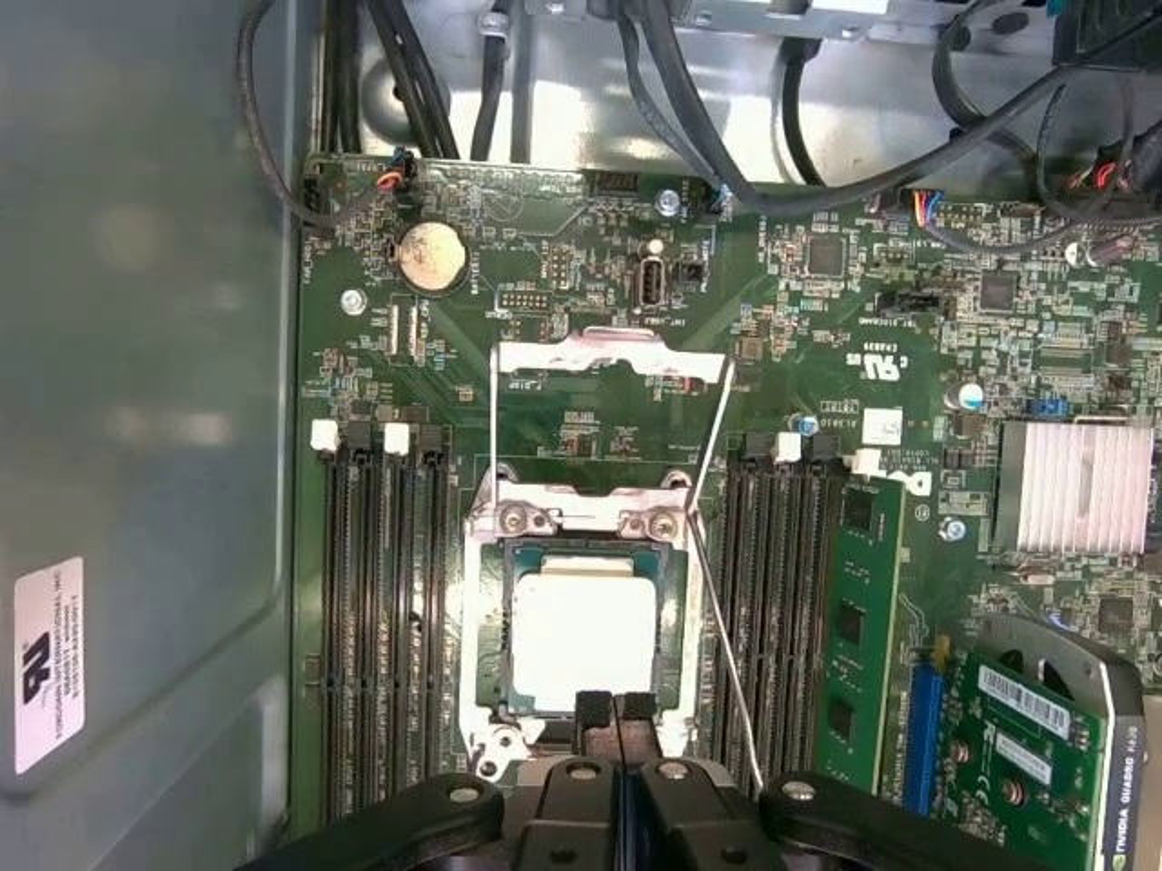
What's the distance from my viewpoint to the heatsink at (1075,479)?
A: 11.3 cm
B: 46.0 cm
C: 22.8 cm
C
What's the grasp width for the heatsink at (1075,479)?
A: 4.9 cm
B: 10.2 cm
A
